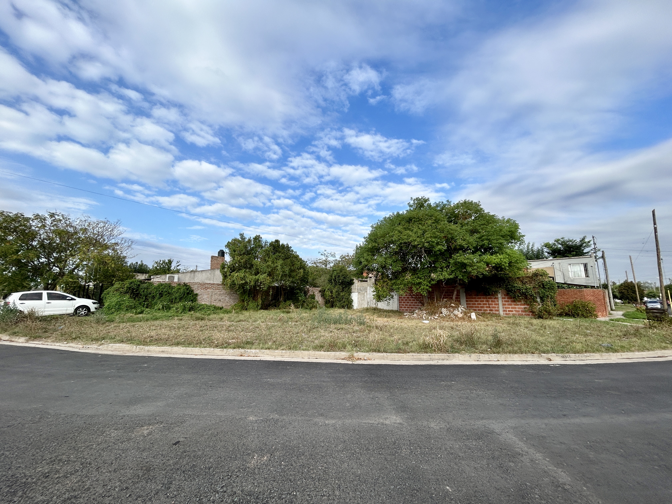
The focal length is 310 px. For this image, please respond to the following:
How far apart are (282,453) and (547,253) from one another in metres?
55.1

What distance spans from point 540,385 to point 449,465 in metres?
3.78

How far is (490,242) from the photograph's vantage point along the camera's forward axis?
635 inches

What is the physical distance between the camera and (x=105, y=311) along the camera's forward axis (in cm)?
1742

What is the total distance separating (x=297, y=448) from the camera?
3.25m

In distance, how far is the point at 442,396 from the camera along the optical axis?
494cm

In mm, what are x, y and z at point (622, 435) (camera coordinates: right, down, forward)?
(3395, 2168, 3717)

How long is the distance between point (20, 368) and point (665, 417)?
37.6ft

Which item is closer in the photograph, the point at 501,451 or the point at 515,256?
the point at 501,451

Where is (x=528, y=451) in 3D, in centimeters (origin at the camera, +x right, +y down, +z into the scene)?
(201, 209, 329)

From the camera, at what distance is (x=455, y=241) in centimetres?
1642

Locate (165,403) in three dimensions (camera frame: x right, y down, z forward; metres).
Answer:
(-2.45, 2.18, 4.50)

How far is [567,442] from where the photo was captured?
3.51 m

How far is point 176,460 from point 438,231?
15.6 meters

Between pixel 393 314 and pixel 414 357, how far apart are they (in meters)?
13.0

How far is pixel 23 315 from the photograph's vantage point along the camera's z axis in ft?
41.0

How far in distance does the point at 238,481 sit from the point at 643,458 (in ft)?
13.1

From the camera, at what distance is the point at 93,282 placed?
808 inches

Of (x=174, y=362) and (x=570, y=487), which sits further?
(x=174, y=362)

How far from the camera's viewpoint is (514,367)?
7.14m

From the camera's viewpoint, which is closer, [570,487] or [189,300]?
[570,487]

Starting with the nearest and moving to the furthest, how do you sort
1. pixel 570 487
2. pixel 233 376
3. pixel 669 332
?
pixel 570 487 → pixel 233 376 → pixel 669 332

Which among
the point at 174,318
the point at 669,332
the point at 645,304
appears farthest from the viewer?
the point at 645,304
